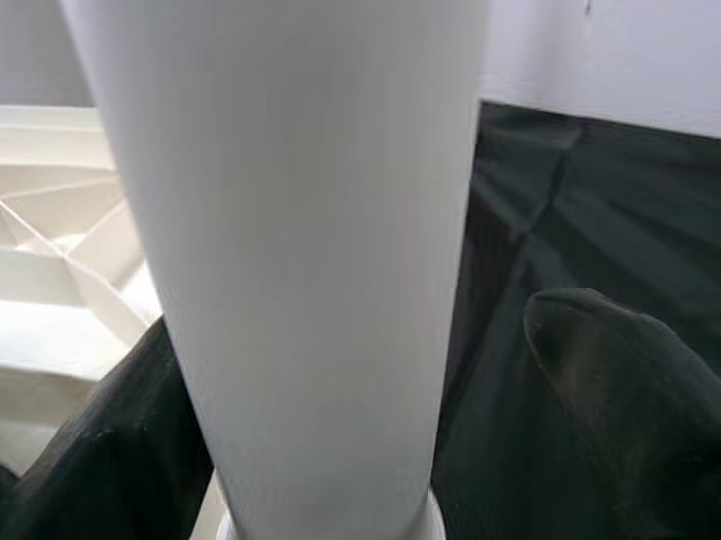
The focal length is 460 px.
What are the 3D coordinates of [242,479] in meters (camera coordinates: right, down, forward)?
(-0.017, 0.031, 0.066)

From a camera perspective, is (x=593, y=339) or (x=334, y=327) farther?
(x=593, y=339)

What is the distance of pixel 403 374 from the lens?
0.202 ft

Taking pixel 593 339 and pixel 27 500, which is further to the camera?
pixel 593 339

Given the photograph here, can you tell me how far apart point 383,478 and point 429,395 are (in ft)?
0.046

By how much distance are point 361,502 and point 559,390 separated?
0.046 meters

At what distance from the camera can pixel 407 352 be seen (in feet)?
0.198

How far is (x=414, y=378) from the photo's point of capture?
0.064 metres

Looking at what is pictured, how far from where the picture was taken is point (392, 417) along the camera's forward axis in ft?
0.207

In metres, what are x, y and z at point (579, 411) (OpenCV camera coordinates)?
(0.040, 0.027, 0.082)

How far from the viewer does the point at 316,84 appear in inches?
1.79

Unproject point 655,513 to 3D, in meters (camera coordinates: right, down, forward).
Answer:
(0.041, 0.035, 0.063)

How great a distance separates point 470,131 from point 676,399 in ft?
0.150

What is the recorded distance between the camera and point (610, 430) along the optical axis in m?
0.072

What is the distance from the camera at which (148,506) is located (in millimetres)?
60

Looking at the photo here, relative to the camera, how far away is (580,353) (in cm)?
8.1

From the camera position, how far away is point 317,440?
60mm

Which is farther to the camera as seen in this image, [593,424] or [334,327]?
[593,424]

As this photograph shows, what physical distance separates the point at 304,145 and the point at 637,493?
0.068m
